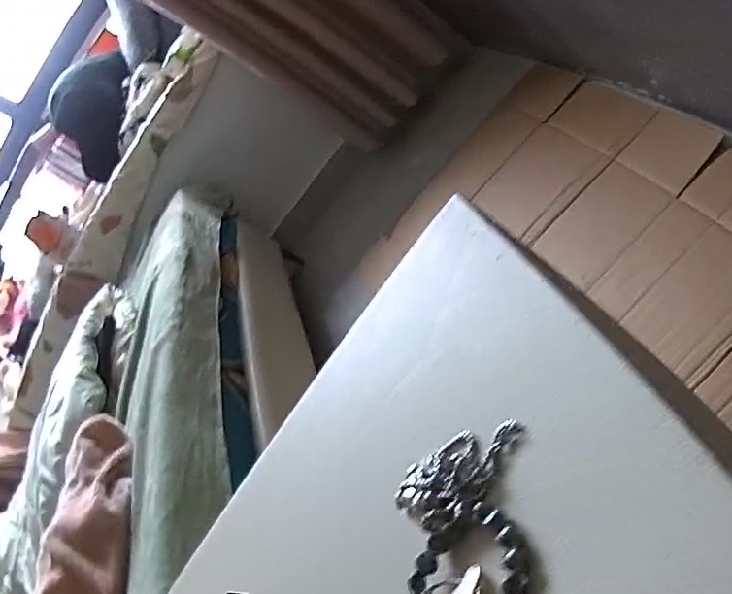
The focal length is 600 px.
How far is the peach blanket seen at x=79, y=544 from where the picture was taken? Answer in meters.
~0.628 meters.

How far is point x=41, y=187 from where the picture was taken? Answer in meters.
~2.374 meters.

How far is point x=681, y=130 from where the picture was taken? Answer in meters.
~0.854 meters.

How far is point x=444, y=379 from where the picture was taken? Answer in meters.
~0.289 meters.

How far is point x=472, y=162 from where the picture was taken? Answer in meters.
~1.334 meters.

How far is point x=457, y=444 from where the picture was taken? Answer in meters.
~0.258 meters.

